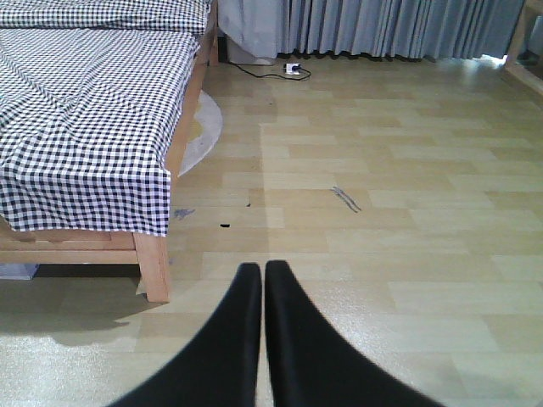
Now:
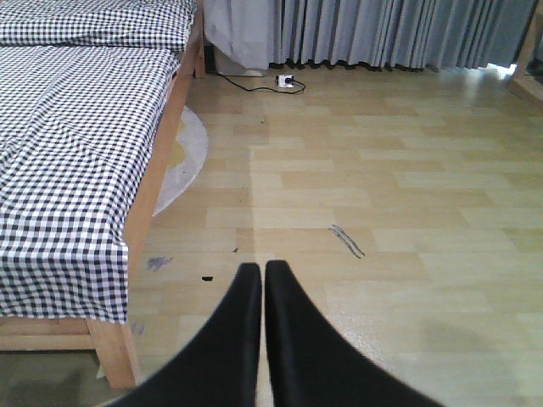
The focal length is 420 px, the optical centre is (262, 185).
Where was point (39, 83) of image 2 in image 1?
[83, 57]
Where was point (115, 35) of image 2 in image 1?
[144, 19]
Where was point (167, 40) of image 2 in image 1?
[189, 24]
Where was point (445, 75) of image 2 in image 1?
[442, 64]
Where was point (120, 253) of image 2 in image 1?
[164, 175]
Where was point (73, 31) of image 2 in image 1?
[107, 16]
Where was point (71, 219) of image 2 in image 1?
[126, 150]
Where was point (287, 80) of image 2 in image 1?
[294, 68]
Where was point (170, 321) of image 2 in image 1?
[194, 255]
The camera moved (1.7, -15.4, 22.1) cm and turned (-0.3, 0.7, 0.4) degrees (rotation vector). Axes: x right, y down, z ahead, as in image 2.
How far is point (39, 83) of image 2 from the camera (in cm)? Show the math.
In image 1: (83, 57)
Lens distortion: small
Corrected for the turn = (83, 57) rotated by (0.3, -0.7, -0.4) degrees = (76, 55)
Disparity in x = 76 − 39 = 37 px
Pixels from centre = 76 − 262 = -186 px
Depth = (focal length × move right − pixels from centre × move ahead) ÷ disparity = (420 × 1.7 − (-186) × 22.1) ÷ 37 = (714 − (-4110.6)) ÷ 37 = 4824.6 ÷ 37 = 130.4 cm
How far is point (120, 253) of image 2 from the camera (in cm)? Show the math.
In image 1: (164, 175)
Lens distortion: small
Corrected for the turn = (164, 175) rotated by (0.3, -0.7, -0.4) degrees = (158, 173)
Disparity in y = 173 − 253 = -80 px
Pixels from centre = 173 − 185 = -12 px
Depth = (focal length × move down − pixels from centre × move ahead) ÷ disparity = (420 × (-15.4) − (-12) × 22.1) ÷ (-80) = (-6468 − (-265.2)) ÷ (-80) = -6202.8 ÷ (-80) = 77.5 cm
